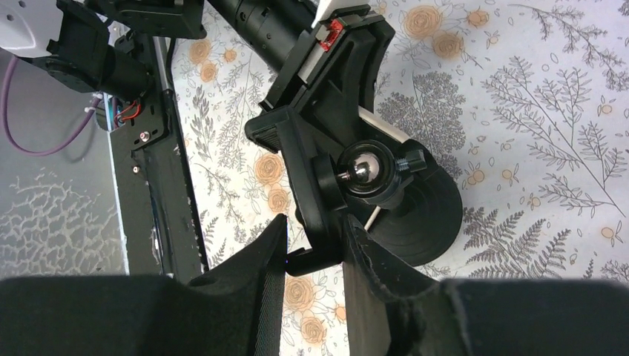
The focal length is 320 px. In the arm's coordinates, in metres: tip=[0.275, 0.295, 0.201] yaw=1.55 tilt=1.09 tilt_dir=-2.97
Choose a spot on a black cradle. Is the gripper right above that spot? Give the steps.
Black cradle: at (315, 185)
Spot straight below the gripper: (315, 221)
Error right in the picture ≈ 0.006 m
Error up in the picture ≈ 0.014 m
Picture right, in the arm's axes = (cos(yaw), sin(yaw)) = (cos(1.55), sin(1.55)) = (0.021, 1.000)
Picture up, in the arm's axes = (-sin(yaw), cos(yaw)) = (-1.000, 0.021)
Move = error right × picture right + error up × picture up = 0.006 × (0.021, 1.000) + 0.014 × (-1.000, 0.021) = (-0.014, 0.006) m
Target = tip + move = (0.275, 0.295) + (-0.014, 0.006) = (0.261, 0.301) m
Length of the move = √((-0.014)² + 0.006²) = 0.015 m
Lined up (within 0.02 m)? 0.015 < 0.02, so yes
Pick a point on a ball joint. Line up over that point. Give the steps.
Ball joint: at (361, 172)
Spot straight below the gripper: (315, 221)
Error right in the picture ≈ 0.021 m
Error up in the picture ≈ 0.023 m
Picture right, in the arm's axes = (cos(yaw), sin(yaw)) = (cos(1.55), sin(1.55)) = (0.021, 1.000)
Picture up, in the arm's axes = (-sin(yaw), cos(yaw)) = (-1.000, 0.021)
Move = error right × picture right + error up × picture up = 0.021 × (0.021, 1.000) + 0.023 × (-1.000, 0.021) = (-0.023, 0.021) m
Target = tip + move = (0.275, 0.295) + (-0.023, 0.021) = (0.252, 0.316) m
Length of the move = √((-0.023)² + 0.021²) = 0.031 m
Lined up before the move (within 0.02 m)? 0.031 ≥ 0.02, so no
